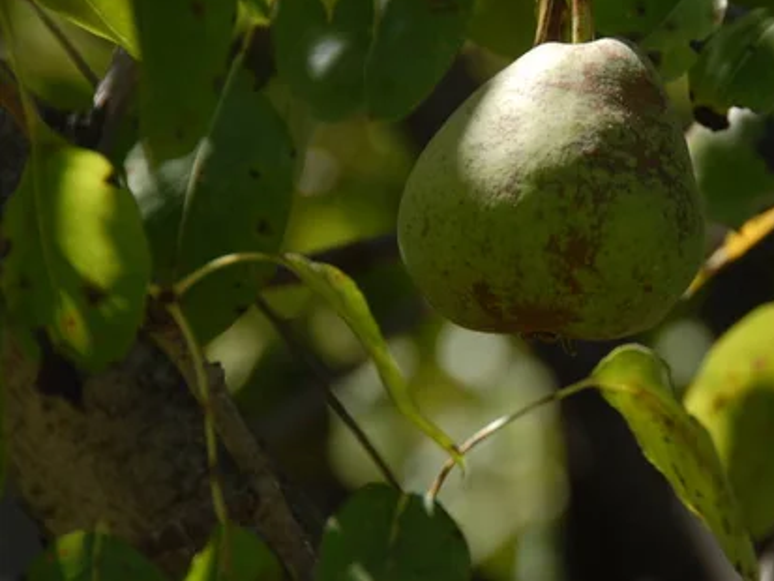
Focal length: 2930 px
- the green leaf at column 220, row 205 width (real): 0.037 m.
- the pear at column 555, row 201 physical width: 0.061 m.
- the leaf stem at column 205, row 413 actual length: 0.048 m.
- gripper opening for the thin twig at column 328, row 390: 0.002 m.
